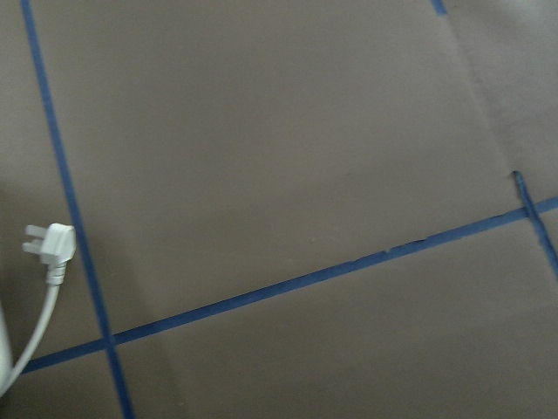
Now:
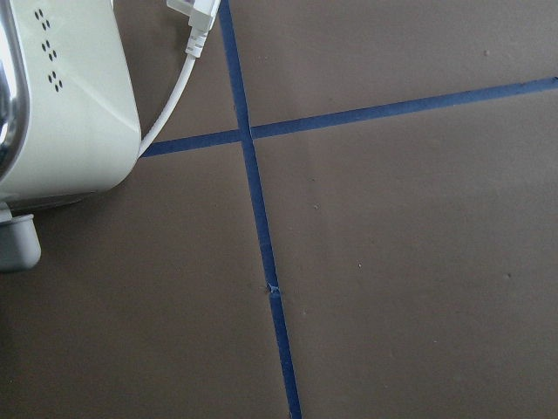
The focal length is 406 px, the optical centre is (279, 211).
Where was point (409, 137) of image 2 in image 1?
[255, 325]
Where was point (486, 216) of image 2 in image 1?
[345, 394]
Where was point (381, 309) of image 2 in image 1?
out of view
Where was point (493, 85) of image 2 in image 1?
[325, 266]
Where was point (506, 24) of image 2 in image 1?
[327, 211]
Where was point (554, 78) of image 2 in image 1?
[383, 251]
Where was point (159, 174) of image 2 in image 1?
[36, 388]
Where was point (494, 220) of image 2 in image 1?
[354, 396]
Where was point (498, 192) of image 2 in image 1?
[352, 367]
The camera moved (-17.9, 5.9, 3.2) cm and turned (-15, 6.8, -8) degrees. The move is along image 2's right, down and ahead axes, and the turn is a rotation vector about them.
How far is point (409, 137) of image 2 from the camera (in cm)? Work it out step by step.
Match in image 1: (255, 325)
Lens distortion: small
With the camera's turn undone = (255, 325) rotated by (15, -6.8, 8) degrees = (200, 209)
Parallax in x = 200 - 409 = -209 px
Pixels from centre = 200 - 279 = -79 px
Depth = (focal length × move right - pixels from centre × move ahead) / parallax = (406 × (-17.9) - (-79) × 3.2) / (-209) = (-7267.4 - (-252.8)) / (-209) = -7014.6 / (-209) = 33.6 cm
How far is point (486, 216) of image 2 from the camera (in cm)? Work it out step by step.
Match in image 1: (345, 394)
Lens distortion: small
With the camera's turn undone = (345, 394) rotated by (15, -6.8, 8) degrees = (276, 280)
Parallax in x = 276 - 486 = -210 px
Pixels from centre = 276 - 279 = -3 px
Depth = (focal length × move right - pixels from centre × move ahead) / parallax = (406 × (-17.9) - (-3) × 3.2) / (-210) = (-7267.4 - (-9.6)) / (-210) = -7257.8 / (-210) = 34.6 cm
